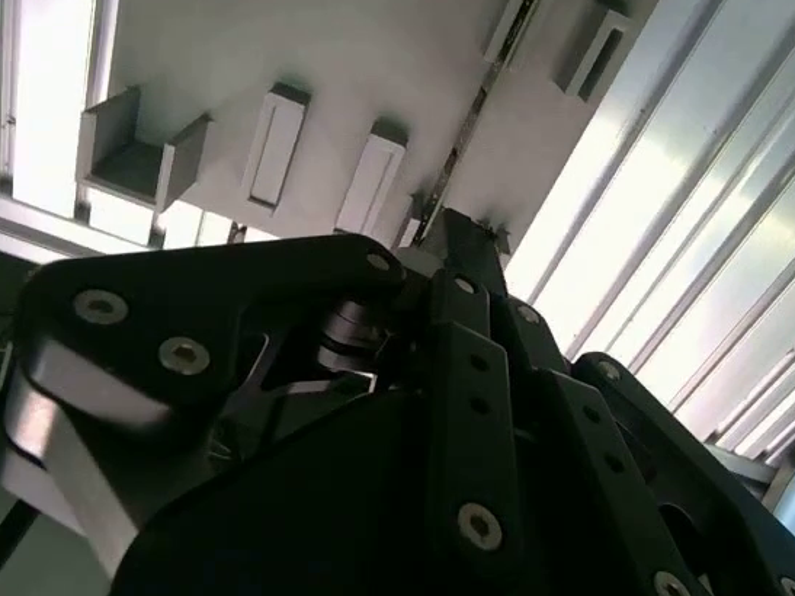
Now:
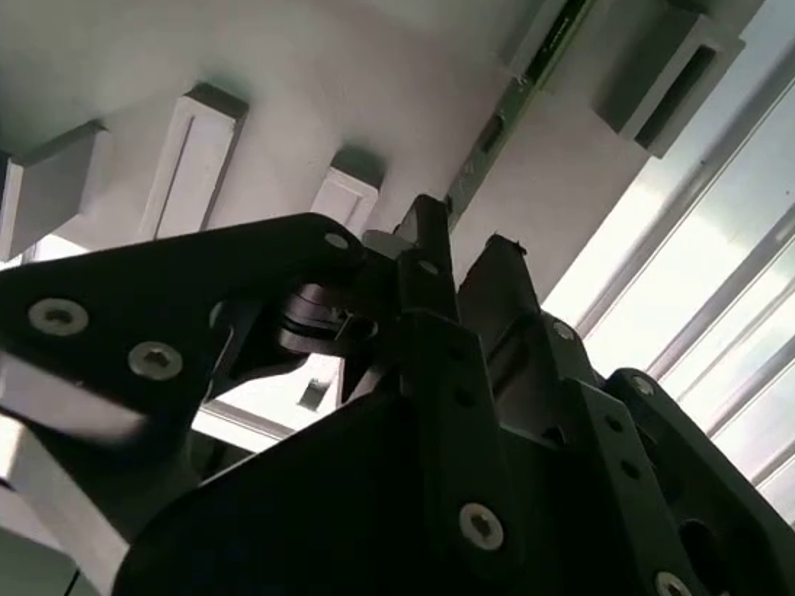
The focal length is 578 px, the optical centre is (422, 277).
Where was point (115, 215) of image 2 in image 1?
[220, 181]
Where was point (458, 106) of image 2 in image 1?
[456, 84]
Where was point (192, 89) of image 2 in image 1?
[273, 87]
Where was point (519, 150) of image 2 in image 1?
[502, 111]
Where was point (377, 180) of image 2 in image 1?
[403, 140]
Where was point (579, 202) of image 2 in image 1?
[549, 146]
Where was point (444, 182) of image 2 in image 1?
[450, 140]
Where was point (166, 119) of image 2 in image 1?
[254, 110]
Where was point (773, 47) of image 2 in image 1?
[678, 22]
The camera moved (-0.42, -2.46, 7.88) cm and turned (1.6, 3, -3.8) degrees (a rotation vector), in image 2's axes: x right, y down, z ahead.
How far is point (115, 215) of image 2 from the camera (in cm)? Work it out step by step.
Same point in image 1: (220, 181)
Lens distortion: small
With the camera's turn undone = (220, 181) rotated by (-1.6, -3, 3.8) degrees = (193, 181)
Parallax in x = 193 - 115 = 78 px
Pixels from centre = 193 - 422 = -229 px
Depth = (focal length · move right - pixels from centre · move ahead) / parallax = (578 · (-0.42) - (-229) · 7.88) / 78 = (-242.76 - (-1804.52)) / 78 = 1561.76 / 78 = 20.0 cm
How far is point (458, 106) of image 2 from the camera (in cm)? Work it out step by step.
Same point in image 1: (456, 84)
Lens distortion: small
With the camera's turn undone = (456, 84) rotated by (-1.6, -3, 3.8) degrees = (438, 104)
Parallax in x = 438 - 458 = -20 px
Pixels from centre = 438 - 422 = 16 px
Depth = (focal length · move right - pixels from centre · move ahead) / parallax = (578 · (-0.42) - 16 · 7.88) / (-20) = (-242.76 - 126.08) / (-20) = -368.84 / (-20) = 18.4 cm
